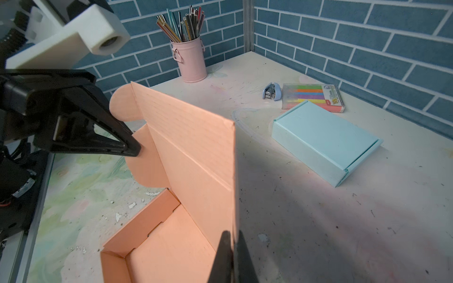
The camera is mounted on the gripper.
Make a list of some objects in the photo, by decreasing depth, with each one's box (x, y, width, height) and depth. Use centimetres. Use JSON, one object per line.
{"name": "pink metal bucket", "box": [172, 37, 35, 46], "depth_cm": 50.0}
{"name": "clear plastic case", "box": [282, 84, 62, 28], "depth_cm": 40.0}
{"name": "light blue box", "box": [272, 101, 111, 86], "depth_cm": 26.9}

